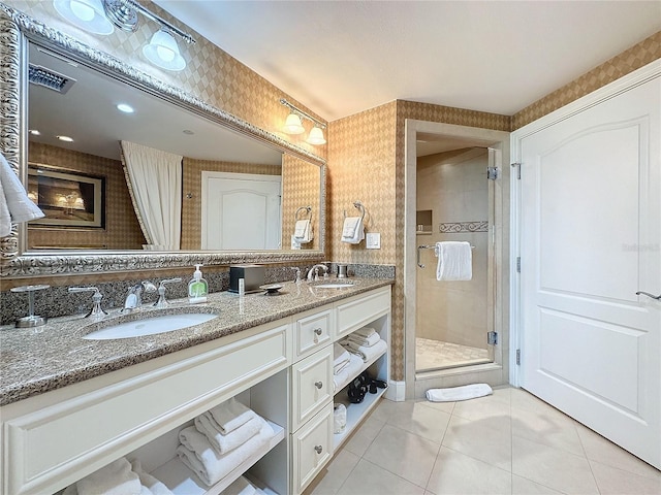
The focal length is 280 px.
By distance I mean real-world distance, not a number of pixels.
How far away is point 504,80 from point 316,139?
1.30 m

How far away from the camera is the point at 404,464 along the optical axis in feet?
4.77

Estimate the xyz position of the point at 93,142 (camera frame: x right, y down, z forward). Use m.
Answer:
(-0.93, -0.41, 1.12)

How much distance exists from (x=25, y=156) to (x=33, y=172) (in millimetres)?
55

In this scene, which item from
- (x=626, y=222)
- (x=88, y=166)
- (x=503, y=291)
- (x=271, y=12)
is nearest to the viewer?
(x=88, y=166)

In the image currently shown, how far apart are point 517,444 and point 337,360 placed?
3.71 feet

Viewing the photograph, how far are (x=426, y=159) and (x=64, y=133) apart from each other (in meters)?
3.14

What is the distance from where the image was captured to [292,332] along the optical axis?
1149 millimetres

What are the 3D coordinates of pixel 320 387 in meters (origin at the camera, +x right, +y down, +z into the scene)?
(-0.04, 0.64, 1.29)

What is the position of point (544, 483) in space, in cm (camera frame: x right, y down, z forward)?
(101, 111, 134)

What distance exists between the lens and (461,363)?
7.72 ft

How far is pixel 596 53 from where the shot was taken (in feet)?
5.17

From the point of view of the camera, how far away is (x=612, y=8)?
4.21ft

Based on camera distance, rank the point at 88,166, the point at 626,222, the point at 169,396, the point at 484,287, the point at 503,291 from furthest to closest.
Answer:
the point at 484,287 → the point at 503,291 → the point at 626,222 → the point at 88,166 → the point at 169,396

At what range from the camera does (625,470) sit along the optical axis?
1413 millimetres

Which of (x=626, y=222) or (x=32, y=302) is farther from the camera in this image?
(x=626, y=222)

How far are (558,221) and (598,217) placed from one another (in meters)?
0.24

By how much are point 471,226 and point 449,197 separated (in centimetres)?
40

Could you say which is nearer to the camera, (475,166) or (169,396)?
(169,396)

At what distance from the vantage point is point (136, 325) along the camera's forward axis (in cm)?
103

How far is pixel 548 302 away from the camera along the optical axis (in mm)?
2004

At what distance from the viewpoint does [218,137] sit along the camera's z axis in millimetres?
1558
